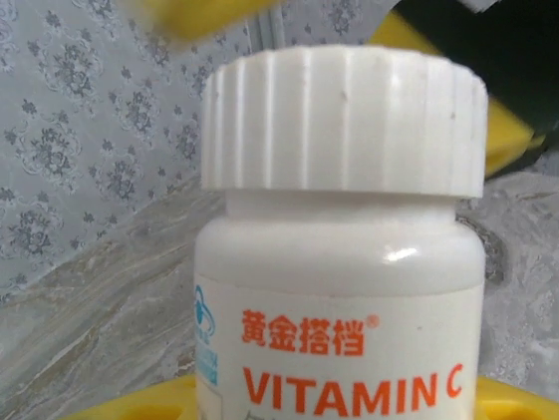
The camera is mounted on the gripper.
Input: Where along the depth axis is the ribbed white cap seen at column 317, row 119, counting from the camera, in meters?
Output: 0.043 meters.
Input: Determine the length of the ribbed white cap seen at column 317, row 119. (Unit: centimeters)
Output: 3.9 centimeters.
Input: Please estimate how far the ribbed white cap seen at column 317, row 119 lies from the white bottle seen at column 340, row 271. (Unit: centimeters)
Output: 1.7 centimeters.
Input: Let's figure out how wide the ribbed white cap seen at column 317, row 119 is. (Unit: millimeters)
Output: 15 millimeters.
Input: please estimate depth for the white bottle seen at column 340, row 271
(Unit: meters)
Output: 0.045 meters.
